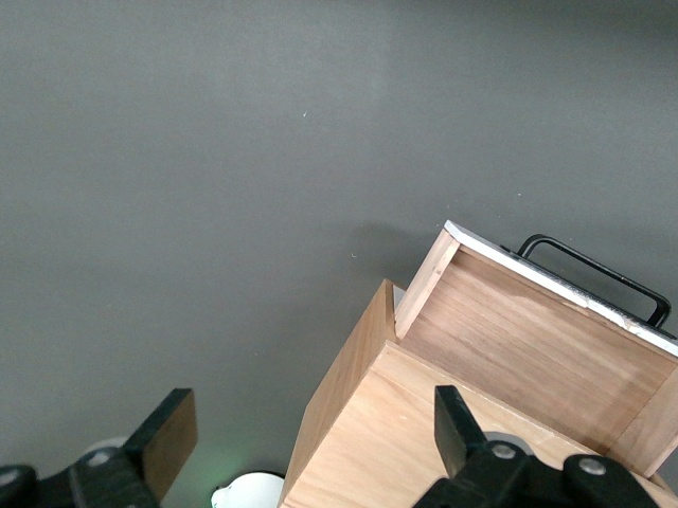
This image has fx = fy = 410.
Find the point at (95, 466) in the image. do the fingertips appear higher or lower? higher
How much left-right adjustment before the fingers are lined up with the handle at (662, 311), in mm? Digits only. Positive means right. 342
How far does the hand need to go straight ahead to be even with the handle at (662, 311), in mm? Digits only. 258
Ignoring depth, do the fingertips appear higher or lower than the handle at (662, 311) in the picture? lower
